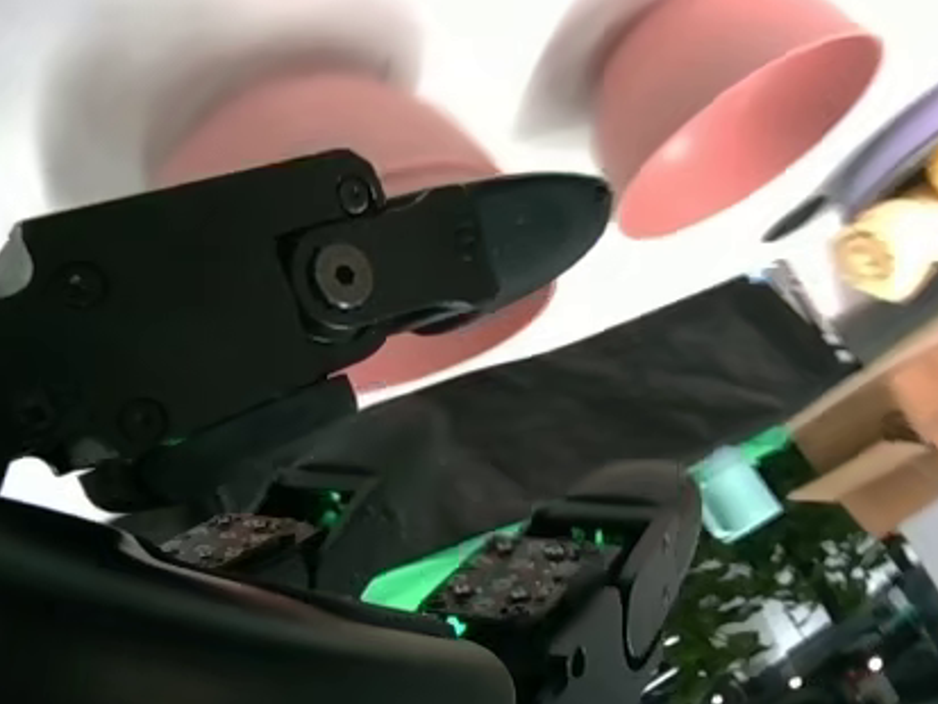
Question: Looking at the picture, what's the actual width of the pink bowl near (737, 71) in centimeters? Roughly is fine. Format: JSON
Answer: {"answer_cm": 9}

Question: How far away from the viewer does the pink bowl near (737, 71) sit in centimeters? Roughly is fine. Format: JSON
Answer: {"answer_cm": 28}

